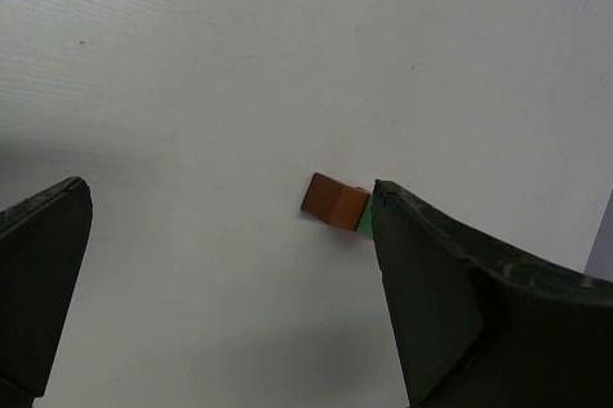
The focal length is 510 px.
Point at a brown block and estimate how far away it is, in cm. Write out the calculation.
Position in the image: (336, 203)
Edge pixels: (308, 192), (362, 213)
Apparent span = sqrt((362 - 308)**2 + (213 - 192)**2) = 58 px
Physical span ~ 4.1 cm
Depth = focal length * physical span / apparent span = 510 * 4.1 / 58 = 36.1 cm
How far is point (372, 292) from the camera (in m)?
0.45
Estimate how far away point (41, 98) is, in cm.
24.8
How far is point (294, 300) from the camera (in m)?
0.39
